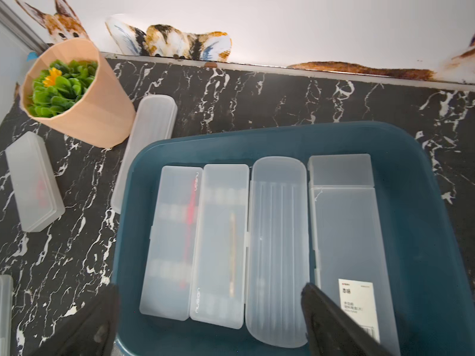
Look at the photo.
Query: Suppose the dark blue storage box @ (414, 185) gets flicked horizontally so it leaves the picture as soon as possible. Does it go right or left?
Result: right
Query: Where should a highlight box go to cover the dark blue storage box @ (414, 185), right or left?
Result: right
